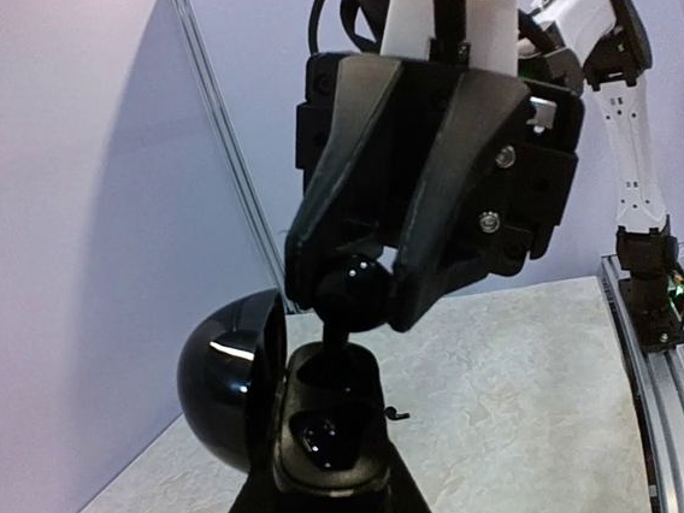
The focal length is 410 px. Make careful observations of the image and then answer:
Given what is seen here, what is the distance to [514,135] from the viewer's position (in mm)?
99

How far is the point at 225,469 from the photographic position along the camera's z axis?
0.50m

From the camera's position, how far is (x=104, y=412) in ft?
1.83

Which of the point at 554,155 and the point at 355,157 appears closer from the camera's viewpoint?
the point at 355,157

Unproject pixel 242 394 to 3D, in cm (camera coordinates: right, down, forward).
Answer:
(-1.8, 2.5, 7.1)

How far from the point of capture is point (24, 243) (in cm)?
48.7

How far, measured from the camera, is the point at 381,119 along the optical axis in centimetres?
9.8

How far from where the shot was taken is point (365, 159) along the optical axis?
9.2cm

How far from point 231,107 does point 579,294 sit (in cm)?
83.2

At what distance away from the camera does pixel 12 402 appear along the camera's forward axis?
42.7 cm

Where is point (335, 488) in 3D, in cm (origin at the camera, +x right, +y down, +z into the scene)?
(-0.1, 3.7, 5.9)

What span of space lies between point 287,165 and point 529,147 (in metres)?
0.82

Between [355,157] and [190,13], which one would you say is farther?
[190,13]

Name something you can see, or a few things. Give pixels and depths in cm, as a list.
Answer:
- bud [353,293]: 7.6 cm
- raised lid [225,381]: 7.3 cm
- open case [322,429]: 7.0 cm

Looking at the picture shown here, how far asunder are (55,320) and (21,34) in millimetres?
490

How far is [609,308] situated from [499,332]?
0.19 m

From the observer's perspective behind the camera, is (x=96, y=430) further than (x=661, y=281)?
Yes

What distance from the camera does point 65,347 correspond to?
20.63 inches
